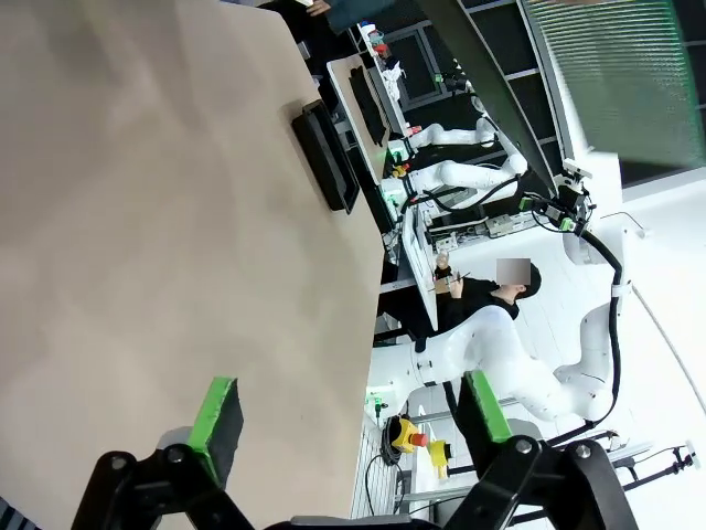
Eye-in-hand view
Looking at this photo, what's the depth of the point at (610, 389)?
a: 86.1 centimetres
b: 126.4 centimetres
a
In the actual world, the point at (189, 324) is how far from the point at (140, 274)?
a: 5.5 centimetres
b: 2.3 centimetres
c: 8.5 centimetres
d: 3.5 centimetres
a
Which of the point at (694, 301) and the point at (189, 324) is at the front, depth-wise?
a: the point at (189, 324)
b: the point at (694, 301)
a
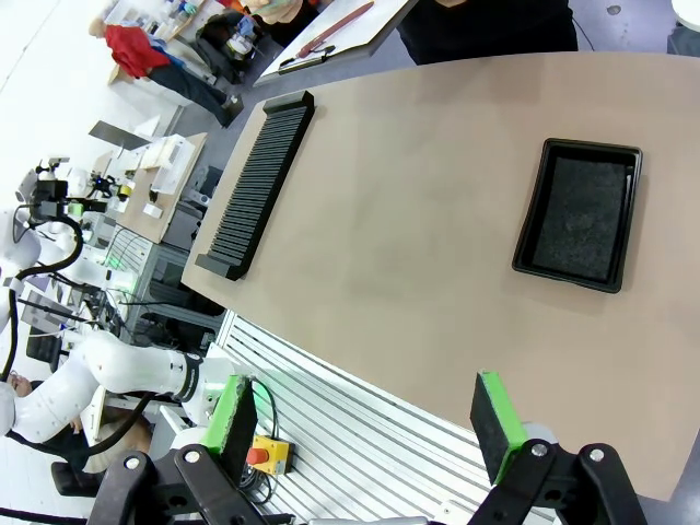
Looking at this photo, what's the depth of the point at (168, 295)?
a: 217.8 centimetres
b: 314.0 centimetres
c: 452.7 centimetres
a
In the actual world, the point at (510, 369) is how far from the point at (147, 291)?
a: 186.8 centimetres
b: 85.6 centimetres
c: 407.9 centimetres
a
Which of the point at (295, 140) and the point at (231, 49) is at the front, depth-wise?
a: the point at (231, 49)
b: the point at (295, 140)
b
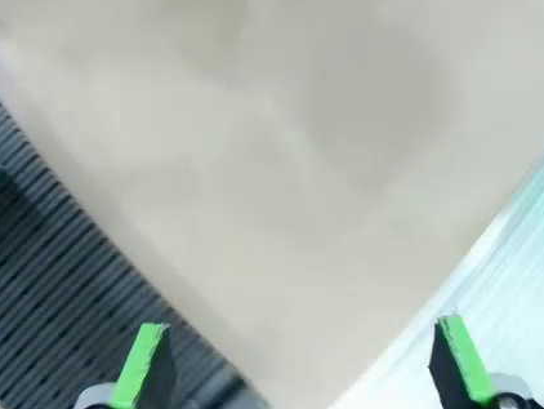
Looking at this photo, what's the depth of the point at (199, 292)?
a: 40.4 centimetres
b: 59.2 centimetres
c: 86.9 centimetres
a
In the actual world, the point at (25, 283) is how far from the point at (199, 292)?
a: 15.3 centimetres
b: 29.0 centimetres
c: 8.1 centimetres
a
Which of the point at (379, 169) and the point at (25, 283) is at the front, depth-wise?
a: the point at (25, 283)
b: the point at (379, 169)
a
